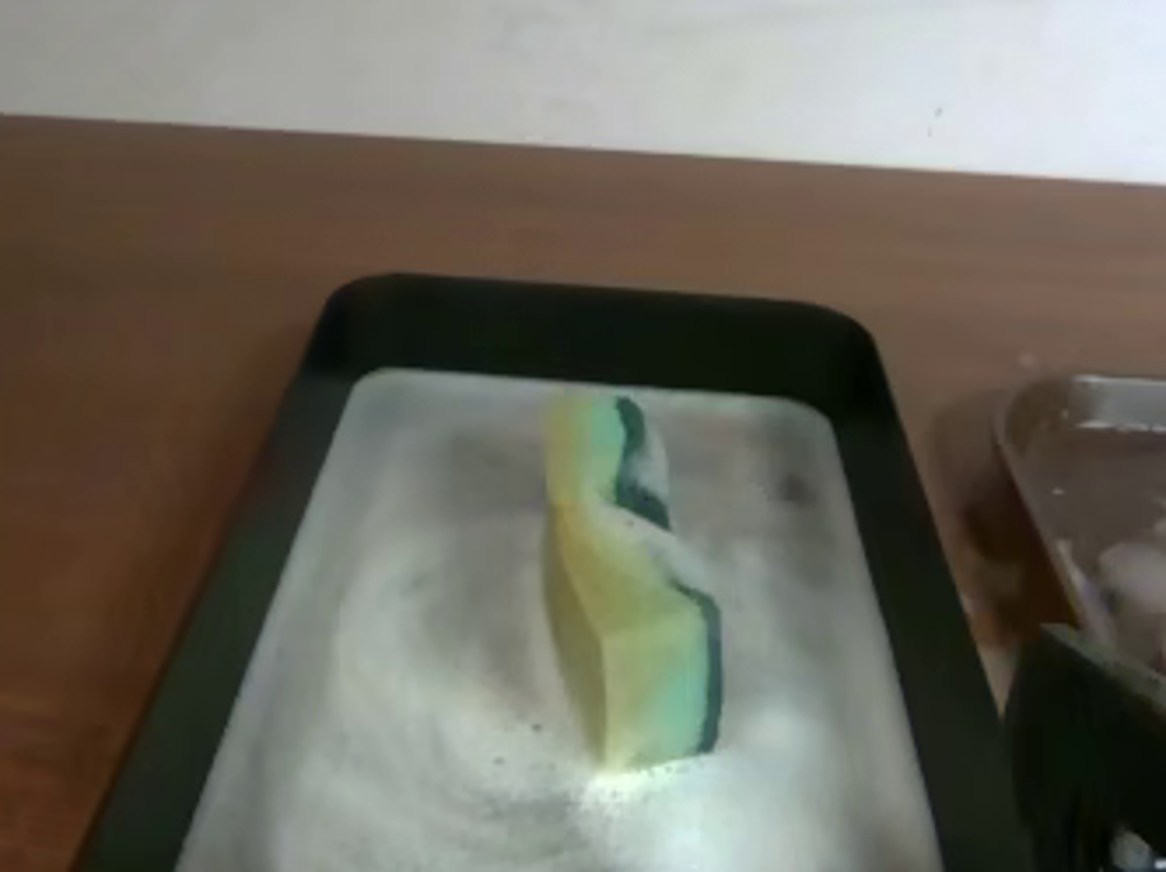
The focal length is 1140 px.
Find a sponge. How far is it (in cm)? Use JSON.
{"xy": [635, 579], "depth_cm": 26.6}
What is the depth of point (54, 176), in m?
0.59
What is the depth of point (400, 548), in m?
0.35
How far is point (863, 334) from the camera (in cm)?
38.3
